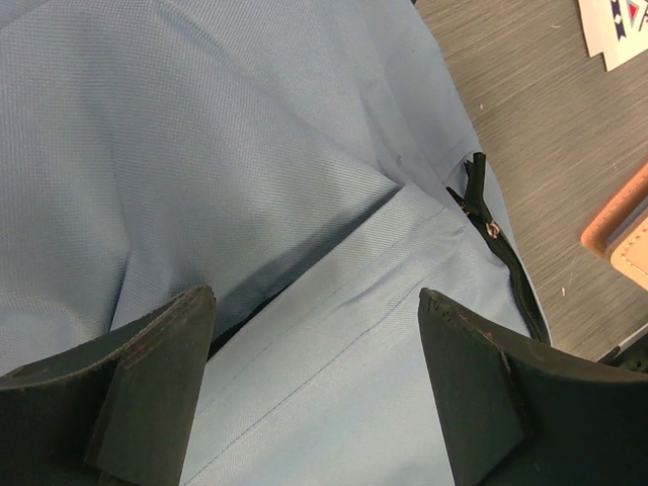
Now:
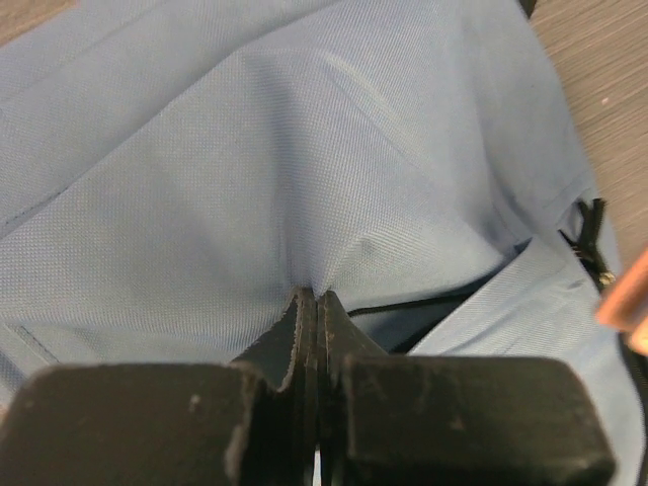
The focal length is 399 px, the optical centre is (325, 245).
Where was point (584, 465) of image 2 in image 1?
on the gripper
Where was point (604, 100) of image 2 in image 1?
[494, 98]
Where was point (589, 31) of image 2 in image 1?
[477, 37]
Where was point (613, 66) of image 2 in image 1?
[498, 68]
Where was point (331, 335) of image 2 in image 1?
on the gripper
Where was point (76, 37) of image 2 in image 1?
out of view
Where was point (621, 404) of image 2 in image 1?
hidden
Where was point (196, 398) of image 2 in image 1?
on the gripper
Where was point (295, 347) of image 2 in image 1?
on the gripper
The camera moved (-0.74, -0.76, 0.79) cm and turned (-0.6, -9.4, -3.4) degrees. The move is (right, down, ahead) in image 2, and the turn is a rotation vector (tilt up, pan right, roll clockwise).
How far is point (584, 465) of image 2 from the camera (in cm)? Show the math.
Match in image 1: it moves with the camera, so can't triangulate
Depth ≈ 2.9 cm
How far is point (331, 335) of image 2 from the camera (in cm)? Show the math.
Match in image 1: it moves with the camera, so can't triangulate
Depth ≈ 9.3 cm
